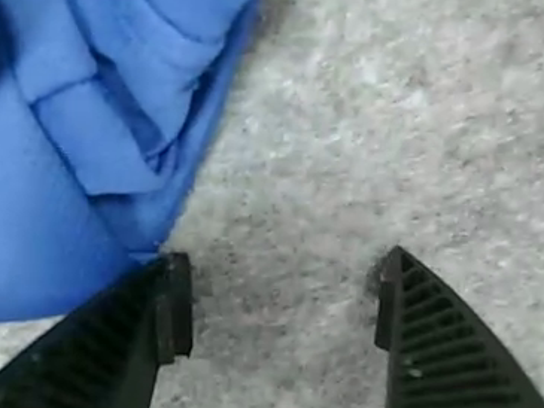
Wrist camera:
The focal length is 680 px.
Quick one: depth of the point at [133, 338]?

The camera is 10.1 cm from the point at [133, 338].

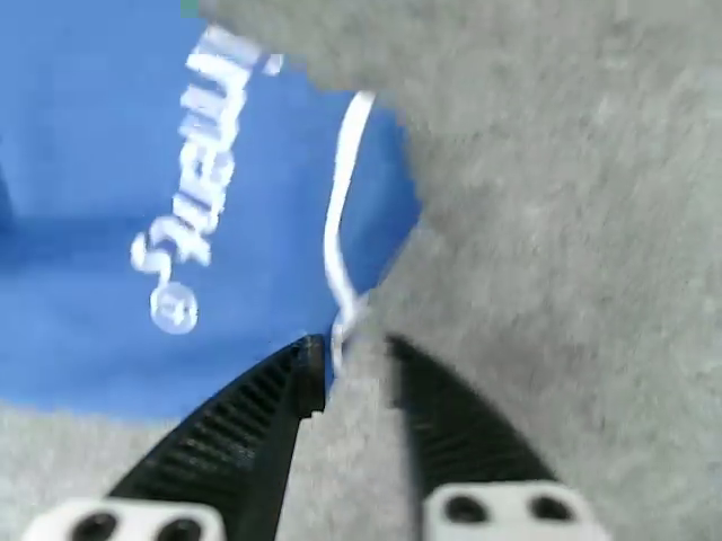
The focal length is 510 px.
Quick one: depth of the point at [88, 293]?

The camera is 19.7 cm from the point at [88, 293].

